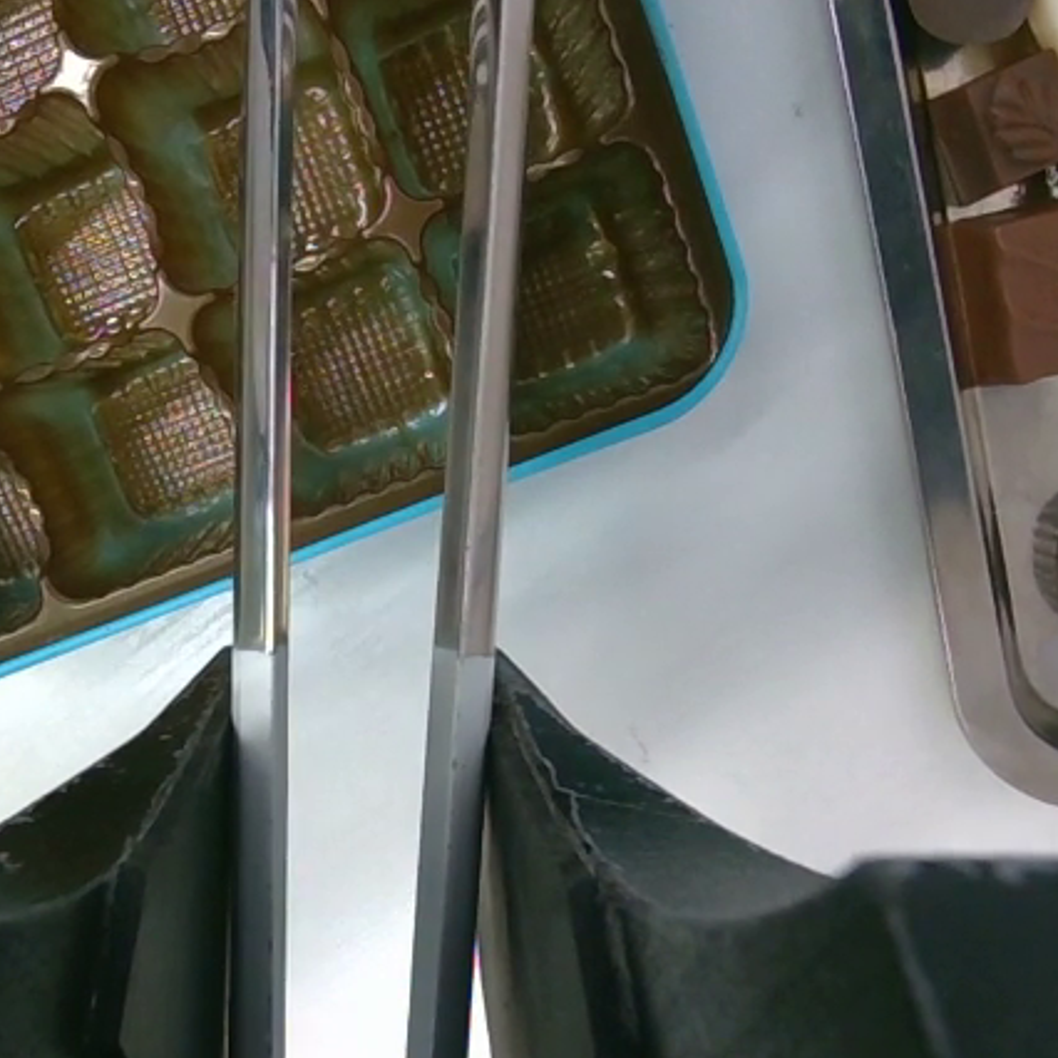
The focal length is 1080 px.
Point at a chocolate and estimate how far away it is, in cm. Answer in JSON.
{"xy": [1017, 266], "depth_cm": 21.1}
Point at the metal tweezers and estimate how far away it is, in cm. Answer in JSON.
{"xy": [433, 1012], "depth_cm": 11.2}
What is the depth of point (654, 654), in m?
0.248
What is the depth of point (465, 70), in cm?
21.9
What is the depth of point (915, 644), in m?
0.245
